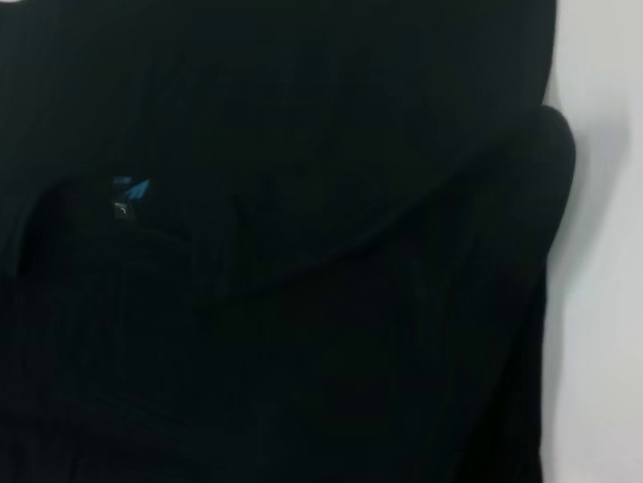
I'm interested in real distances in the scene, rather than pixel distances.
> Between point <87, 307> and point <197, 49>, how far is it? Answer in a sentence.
In the real scene, point <197, 49> and point <87, 307> are separated by 190 millimeters, point to point.
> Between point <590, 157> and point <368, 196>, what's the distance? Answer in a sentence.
From point <590, 157> to point <368, 196> it is 103 millimeters.
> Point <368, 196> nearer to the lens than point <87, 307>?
Yep.
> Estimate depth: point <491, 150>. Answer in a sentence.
By my estimate, point <491, 150> is 290 millimeters from the camera.
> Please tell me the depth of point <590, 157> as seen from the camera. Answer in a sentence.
The camera sees point <590, 157> at a depth of 267 millimeters.
